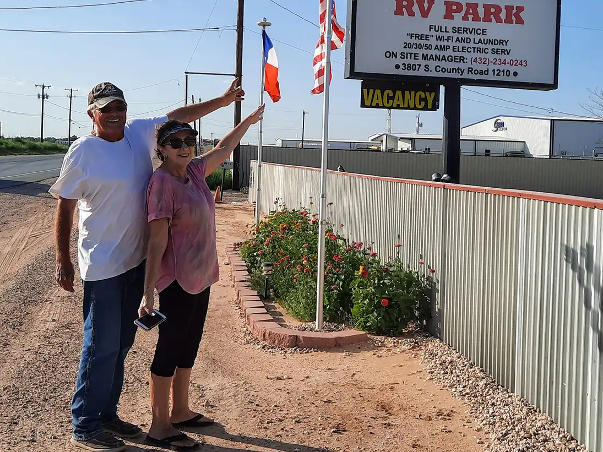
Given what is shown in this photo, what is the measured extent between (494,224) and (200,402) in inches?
91.4

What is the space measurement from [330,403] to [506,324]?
1283 millimetres

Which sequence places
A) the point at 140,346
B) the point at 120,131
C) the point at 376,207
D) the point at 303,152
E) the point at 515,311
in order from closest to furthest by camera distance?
the point at 120,131 < the point at 515,311 < the point at 140,346 < the point at 376,207 < the point at 303,152

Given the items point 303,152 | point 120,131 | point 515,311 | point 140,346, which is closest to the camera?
point 120,131

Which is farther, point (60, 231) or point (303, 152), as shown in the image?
point (303, 152)

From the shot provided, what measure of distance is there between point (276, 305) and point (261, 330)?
4.62 ft

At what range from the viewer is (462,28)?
8.90 m

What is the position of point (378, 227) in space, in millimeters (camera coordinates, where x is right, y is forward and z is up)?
(826, 7953, -7)

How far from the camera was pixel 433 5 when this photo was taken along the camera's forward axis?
28.8ft

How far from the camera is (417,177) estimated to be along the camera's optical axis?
30.0m

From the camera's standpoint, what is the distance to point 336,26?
8.20 meters

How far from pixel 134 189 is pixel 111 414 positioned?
4.16 feet

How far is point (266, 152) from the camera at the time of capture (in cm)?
2806

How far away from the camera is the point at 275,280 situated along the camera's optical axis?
8.20m

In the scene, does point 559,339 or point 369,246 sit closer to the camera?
point 559,339

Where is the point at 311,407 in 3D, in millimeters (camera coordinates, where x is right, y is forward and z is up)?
(64, 4806, -1153)

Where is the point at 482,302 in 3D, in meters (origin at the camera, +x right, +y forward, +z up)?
(1.30, 5.39, -0.55)

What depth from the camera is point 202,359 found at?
19.3 feet

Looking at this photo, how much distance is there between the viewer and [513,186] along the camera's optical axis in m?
34.6

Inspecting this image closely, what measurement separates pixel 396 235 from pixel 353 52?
2.60 metres

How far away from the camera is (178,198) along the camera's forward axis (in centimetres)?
377

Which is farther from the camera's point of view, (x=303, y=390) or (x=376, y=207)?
(x=376, y=207)

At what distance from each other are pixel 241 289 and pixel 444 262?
273 cm
